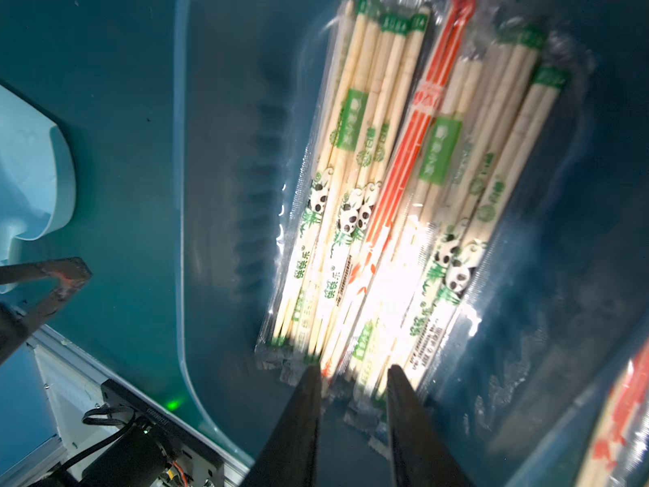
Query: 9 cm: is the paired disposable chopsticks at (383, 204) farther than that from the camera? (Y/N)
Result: Y
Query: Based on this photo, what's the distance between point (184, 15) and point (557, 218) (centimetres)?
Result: ~16.0 cm
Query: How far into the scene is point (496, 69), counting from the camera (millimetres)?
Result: ~96 mm
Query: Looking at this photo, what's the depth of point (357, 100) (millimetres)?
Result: ~124 mm
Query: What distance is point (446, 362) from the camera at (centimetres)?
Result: ~14.8 cm
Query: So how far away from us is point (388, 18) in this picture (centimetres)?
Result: ~10.9 cm
